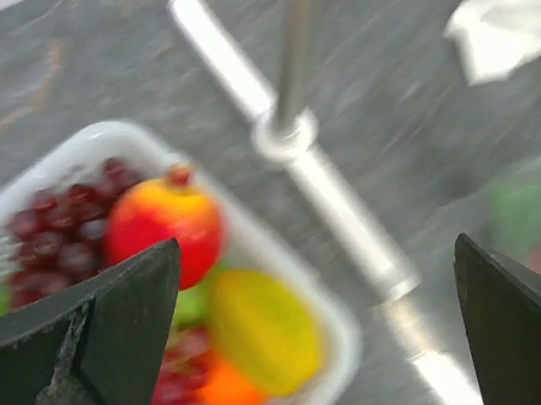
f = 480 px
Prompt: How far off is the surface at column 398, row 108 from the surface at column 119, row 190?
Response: Around 29.0 cm, point to point.

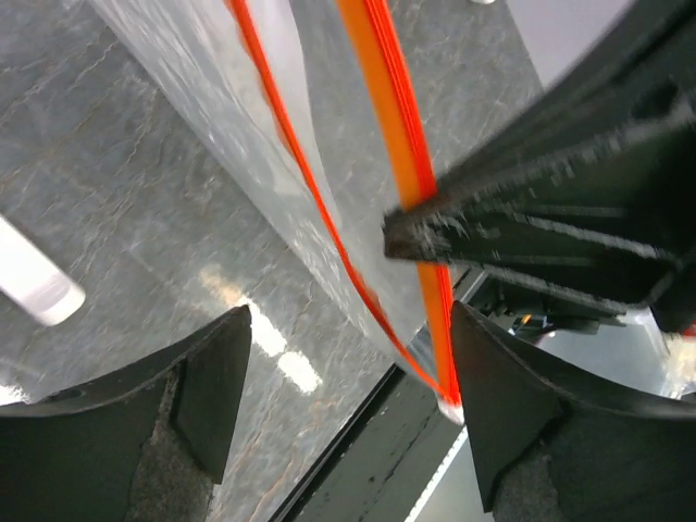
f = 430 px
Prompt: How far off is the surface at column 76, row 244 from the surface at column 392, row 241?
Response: Around 25.4 cm, point to point.

